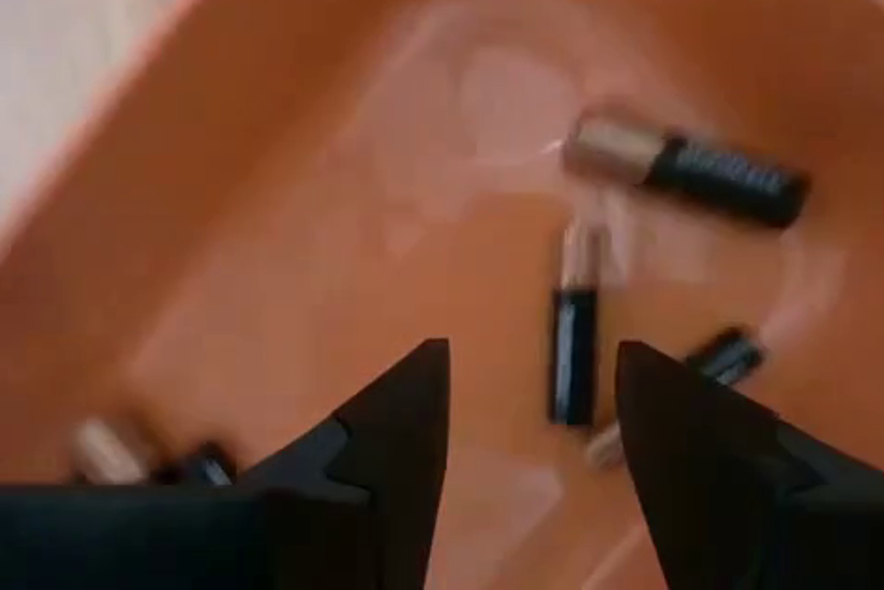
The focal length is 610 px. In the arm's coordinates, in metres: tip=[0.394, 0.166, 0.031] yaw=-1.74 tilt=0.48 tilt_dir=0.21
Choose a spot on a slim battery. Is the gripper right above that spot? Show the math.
Slim battery: pixel (575, 331)
Where the gripper would land: (551, 349)
Offset right in the image ≈ 0.004 m
Offset up in the image ≈ 0.005 m
Image right, in the arm's axes = (cos(yaw), sin(yaw)) = (cos(-1.74), sin(-1.74)) = (-0.168, -0.986)
Image up, in the arm's axes = (-sin(yaw), cos(yaw)) = (0.986, -0.168)
Move = offset right × image right + offset up × image up = 0.004 × (-0.168, -0.986) + 0.005 × (0.986, -0.168) = (0.004, -0.005) m
New position = tip + move = (0.394, 0.166) + (0.004, -0.005) = (0.398, 0.161) m
Length of the move = √(0.004² + (-0.005)²) = 0.006 m
Lined up (within 0.02 m)? 0.006 < 0.02, so yes
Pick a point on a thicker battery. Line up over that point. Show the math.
Thicker battery: pixel (685, 166)
Where the gripper would land: (551, 349)
Offset right in the image ≈ 0.029 m
Offset up in the image ≈ 0.039 m
Image right, in the arm's axes = (cos(yaw), sin(yaw)) = (cos(-1.74), sin(-1.74)) = (-0.168, -0.986)
Image up, in the arm's axes = (-sin(yaw), cos(yaw)) = (0.986, -0.168)
Move = offset right × image right + offset up × image up = 0.029 × (-0.168, -0.986) + 0.039 × (0.986, -0.168) = (0.034, -0.035) m
New position = tip + move = (0.394, 0.166) + (0.034, -0.035) = (0.428, 0.131) m
Length of the move = √(0.034² + (-0.035)²) = 0.049 m
Lined up to begin with (within 0.02 m)? 0.049 ≥ 0.02, so no
